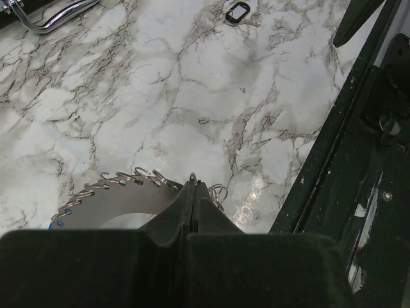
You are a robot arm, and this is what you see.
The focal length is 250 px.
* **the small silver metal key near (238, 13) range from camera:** 14 inches.
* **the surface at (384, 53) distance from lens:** 15 inches.
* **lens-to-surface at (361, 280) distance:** 10 inches.
